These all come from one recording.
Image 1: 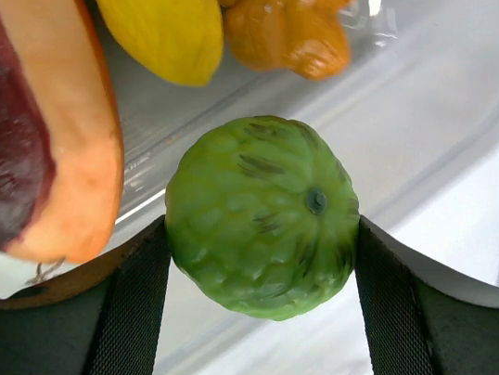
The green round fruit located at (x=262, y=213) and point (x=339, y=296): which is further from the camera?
point (x=339, y=296)
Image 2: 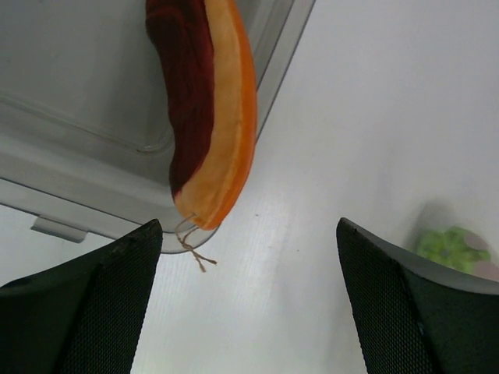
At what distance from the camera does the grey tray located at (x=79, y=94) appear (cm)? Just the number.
28.7
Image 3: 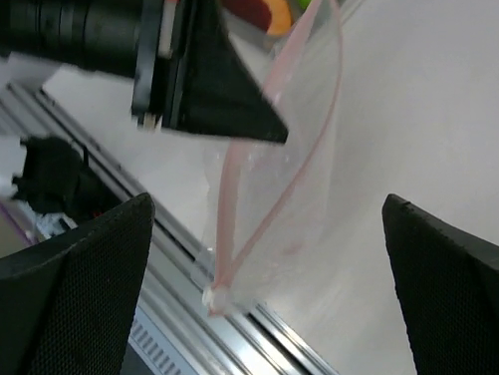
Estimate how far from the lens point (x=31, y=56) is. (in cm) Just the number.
24.4
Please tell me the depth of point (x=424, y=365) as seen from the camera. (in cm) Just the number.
11.2
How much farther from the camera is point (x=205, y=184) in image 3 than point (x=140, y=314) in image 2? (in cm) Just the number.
45.6
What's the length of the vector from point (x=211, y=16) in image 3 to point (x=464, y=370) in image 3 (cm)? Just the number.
21.3
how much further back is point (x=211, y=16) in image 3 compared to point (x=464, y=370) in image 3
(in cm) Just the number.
14.0
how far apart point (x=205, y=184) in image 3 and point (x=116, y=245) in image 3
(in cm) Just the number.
45.7
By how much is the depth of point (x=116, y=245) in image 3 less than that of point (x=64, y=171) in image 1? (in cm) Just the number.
4.6
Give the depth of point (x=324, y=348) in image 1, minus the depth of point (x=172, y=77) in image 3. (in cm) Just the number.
20.7
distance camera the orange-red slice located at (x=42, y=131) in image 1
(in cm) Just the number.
15.4
